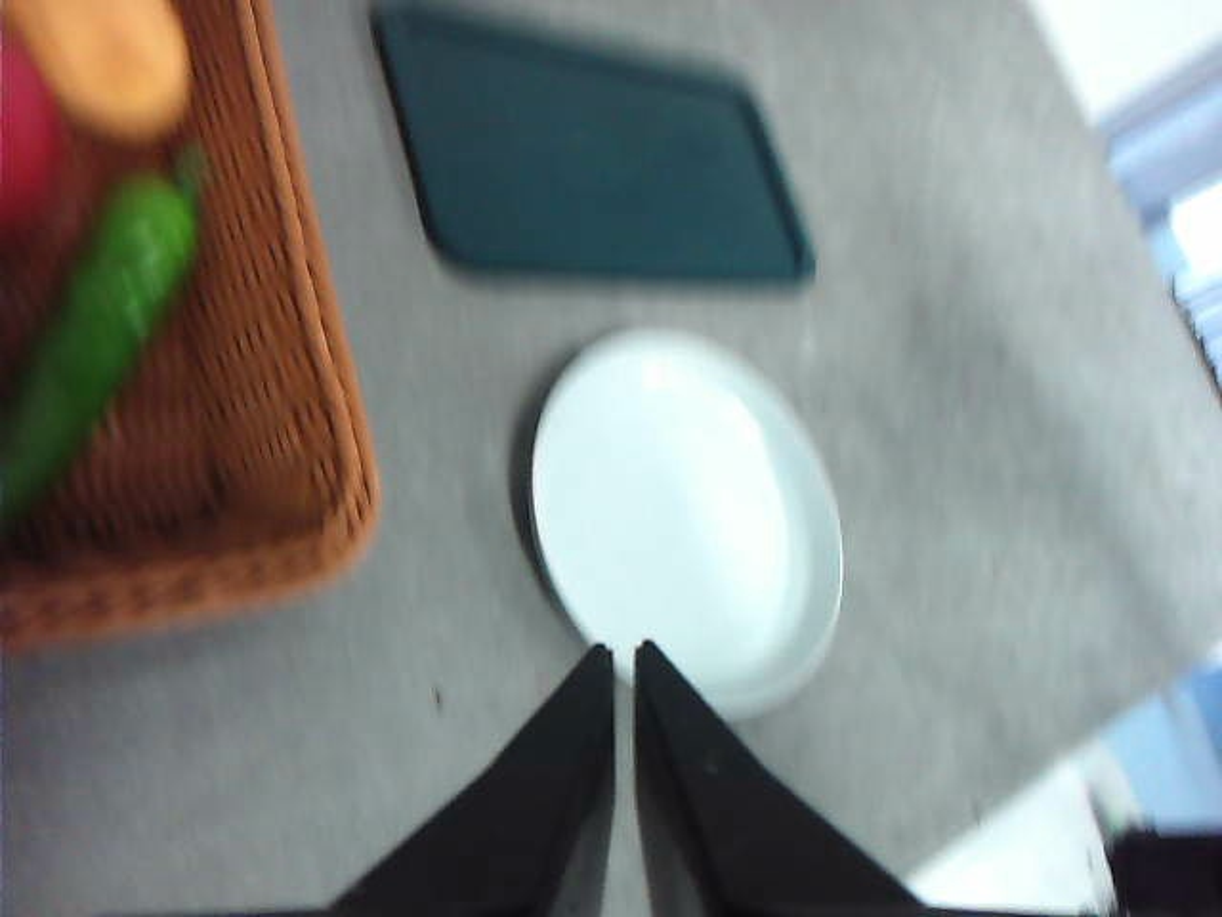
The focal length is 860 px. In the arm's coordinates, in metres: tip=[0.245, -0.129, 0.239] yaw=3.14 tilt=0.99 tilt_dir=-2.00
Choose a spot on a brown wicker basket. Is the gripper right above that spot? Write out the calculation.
Brown wicker basket: at (222, 491)
Spot straight below the gripper: (273, 830)
Gap right in the picture: about -0.041 m
Gap up in the picture: about 0.105 m
Picture right, in the arm's axes = (cos(yaw), sin(yaw)) = (cos(3.14), sin(3.14)) = (-1.000, 0.002)
Picture up, in the arm's axes = (-sin(yaw), cos(yaw)) = (-0.002, -1.000)
Move = gap right * picture right + gap up * picture up = -0.041 * (-1.000, 0.002) + 0.105 * (-0.002, -1.000) = (0.041, -0.105) m
Target = tip + move = (0.245, -0.129) + (0.041, -0.105) = (0.286, -0.234) m
Length of the move = sqrt(0.041^2 + (-0.105)^2) = 0.113 m
Lined up (within 0.02 m)? 0.113 >= 0.02, so no
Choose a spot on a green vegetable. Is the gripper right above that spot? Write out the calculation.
Green vegetable: at (138, 258)
Spot straight below the gripper: (273, 830)
Gap right in the picture: about -0.085 m
Gap up in the picture: about 0.161 m
Picture right, in the arm's axes = (cos(yaw), sin(yaw)) = (cos(3.14), sin(3.14)) = (-1.000, 0.002)
Picture up, in the arm's axes = (-sin(yaw), cos(yaw)) = (-0.002, -1.000)
Move = gap right * picture right + gap up * picture up = -0.085 * (-1.000, 0.002) + 0.161 * (-0.002, -1.000) = (0.085, -0.161) m
Target = tip + move = (0.245, -0.129) + (0.085, -0.161) = (0.330, -0.290) m
Length of the move = sqrt(0.085^2 + (-0.161)^2) = 0.182 m
Lined up (within 0.02 m)? 0.182 >= 0.02, so no
